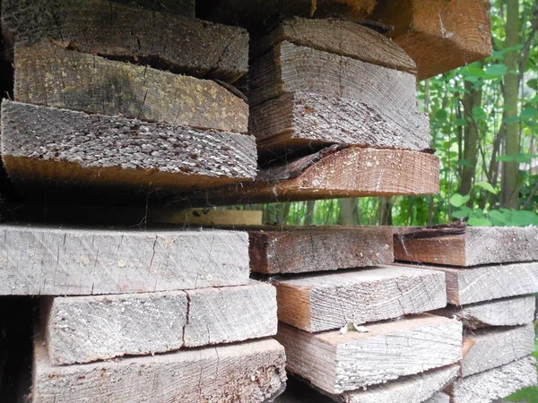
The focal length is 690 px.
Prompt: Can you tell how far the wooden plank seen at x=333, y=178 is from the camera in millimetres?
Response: 521

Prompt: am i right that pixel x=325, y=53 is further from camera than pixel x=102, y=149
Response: yes

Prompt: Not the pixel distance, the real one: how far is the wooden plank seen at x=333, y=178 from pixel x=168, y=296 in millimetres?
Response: 158

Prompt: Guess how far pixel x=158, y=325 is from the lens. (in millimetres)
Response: 445

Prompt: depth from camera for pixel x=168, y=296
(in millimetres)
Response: 448

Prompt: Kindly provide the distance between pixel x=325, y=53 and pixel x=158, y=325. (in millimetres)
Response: 254

